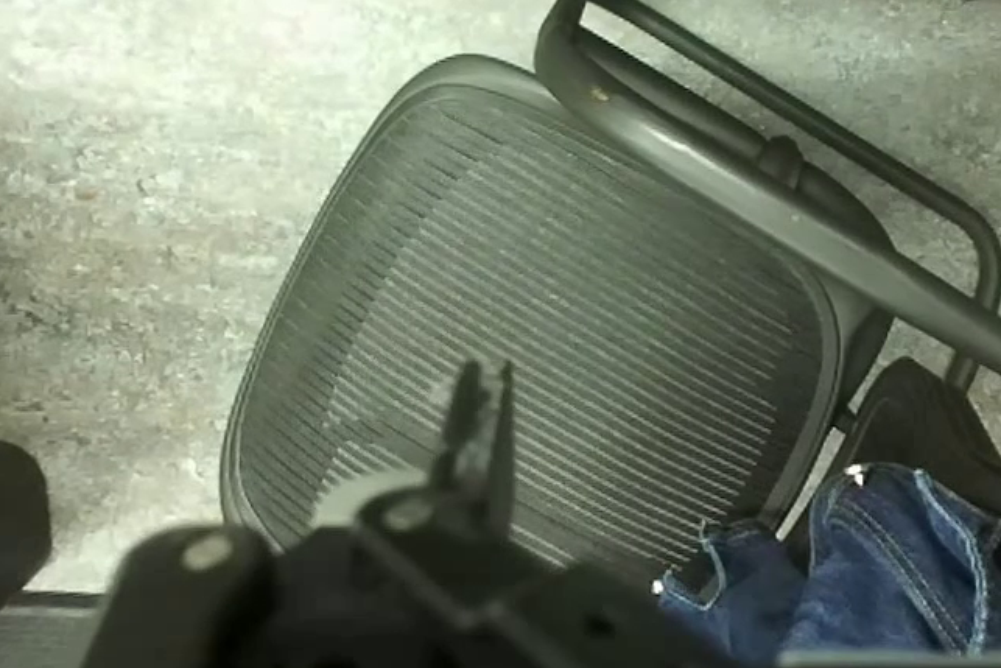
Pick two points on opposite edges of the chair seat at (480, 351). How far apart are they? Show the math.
Actual size ≈ 44.4 cm
Opposite edges: (301, 253), (767, 510)
Apparent size = √((767 − 301)² + (510 − 253)²) = 532 px
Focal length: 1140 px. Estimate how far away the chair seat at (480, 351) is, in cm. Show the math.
Distance = focal length × actual size ÷ apparent size = 1140 × 44.4 ÷ 532 = 95.1 cm
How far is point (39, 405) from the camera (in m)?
1.50
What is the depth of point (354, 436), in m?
0.98
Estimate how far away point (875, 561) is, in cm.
55.8
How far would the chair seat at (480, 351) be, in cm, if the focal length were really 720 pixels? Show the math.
Distance = focal length × actual size ÷ apparent size = 720 × 44.4 ÷ 532 = 60.1 cm
